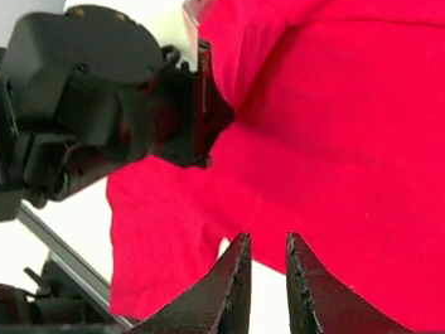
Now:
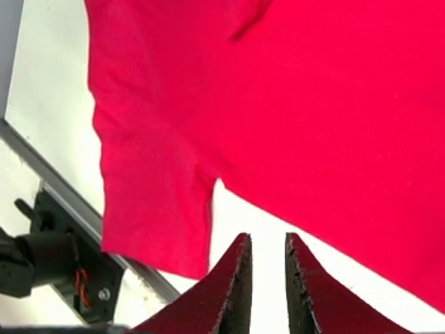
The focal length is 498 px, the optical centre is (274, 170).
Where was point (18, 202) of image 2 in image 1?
[27, 270]
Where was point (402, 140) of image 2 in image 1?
[384, 198]
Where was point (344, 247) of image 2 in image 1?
hidden
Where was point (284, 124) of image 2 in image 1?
[282, 188]
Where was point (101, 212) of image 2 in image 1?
[108, 276]
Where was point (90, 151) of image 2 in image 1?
[100, 220]
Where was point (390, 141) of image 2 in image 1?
[373, 200]
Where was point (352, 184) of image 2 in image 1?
[343, 238]
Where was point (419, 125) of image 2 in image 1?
[397, 185]
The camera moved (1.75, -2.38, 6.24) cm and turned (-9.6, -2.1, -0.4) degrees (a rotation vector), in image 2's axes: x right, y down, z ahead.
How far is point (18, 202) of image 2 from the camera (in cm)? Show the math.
Same point in image 1: (27, 270)
Lens distortion: small
Without the rotation = (27, 270) rotated by (9.6, 2.1, 0.4) degrees = (53, 183)
Shift in x = 53 - 18 = 35 px
Pixels from centre = 53 - 274 = -221 px
Depth = (focal length · move right - pixels from centre · move ahead) / shift = (498 · 1.75 - (-221) · 6.24) / 35 = (871.5 - (-1379.04)) / 35 = 2250.54 / 35 = 64.3 cm
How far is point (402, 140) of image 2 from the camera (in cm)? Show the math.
Same point in image 1: (384, 198)
Lens distortion: small
Without the rotation = (384, 198) rotated by (9.6, 2.1, 0.4) degrees = (404, 115)
Shift in y = 115 - 140 = -25 px
Pixels from centre = 115 - 170 = -55 px
Depth = (focal length · move down - pixels from centre · move ahead) / shift = (498 · (-2.38) - (-55) · 6.24) / (-25) = (-1185.24 - (-343.2)) / (-25) = -842.04 / (-25) = 33.7 cm
